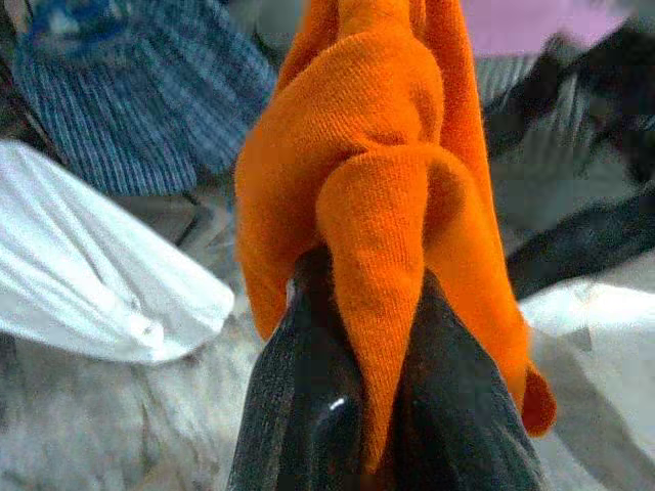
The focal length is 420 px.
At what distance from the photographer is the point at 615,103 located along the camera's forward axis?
135mm

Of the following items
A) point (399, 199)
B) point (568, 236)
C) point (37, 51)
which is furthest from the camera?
point (37, 51)

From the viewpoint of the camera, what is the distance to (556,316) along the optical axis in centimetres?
86.0

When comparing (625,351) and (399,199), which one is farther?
(625,351)

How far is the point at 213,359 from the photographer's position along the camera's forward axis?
1019mm

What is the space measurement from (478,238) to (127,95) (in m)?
0.861

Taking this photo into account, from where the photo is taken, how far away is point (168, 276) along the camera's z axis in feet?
2.420

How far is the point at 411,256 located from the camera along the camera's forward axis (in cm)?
6.2

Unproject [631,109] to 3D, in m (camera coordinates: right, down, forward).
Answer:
(0.101, -0.045, 0.137)

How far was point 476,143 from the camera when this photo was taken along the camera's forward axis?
109 millimetres

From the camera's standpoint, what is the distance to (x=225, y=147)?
86.1cm

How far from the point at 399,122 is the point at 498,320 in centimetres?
7.0

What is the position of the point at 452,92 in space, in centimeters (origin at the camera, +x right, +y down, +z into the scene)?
(3.1, -3.9, 10.5)

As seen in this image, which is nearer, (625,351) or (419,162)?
(419,162)

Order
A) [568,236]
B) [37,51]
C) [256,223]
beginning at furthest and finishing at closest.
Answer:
[37,51], [568,236], [256,223]

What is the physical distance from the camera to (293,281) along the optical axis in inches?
2.88

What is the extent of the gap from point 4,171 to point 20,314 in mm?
258

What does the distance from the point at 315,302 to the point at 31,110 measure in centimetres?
97.2

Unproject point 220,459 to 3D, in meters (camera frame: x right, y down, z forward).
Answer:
(-0.227, 0.448, 0.861)

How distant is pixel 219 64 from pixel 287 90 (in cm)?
81.5

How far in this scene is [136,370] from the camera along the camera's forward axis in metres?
1.071

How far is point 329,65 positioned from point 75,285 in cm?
73.6

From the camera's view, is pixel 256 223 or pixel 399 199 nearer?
pixel 399 199
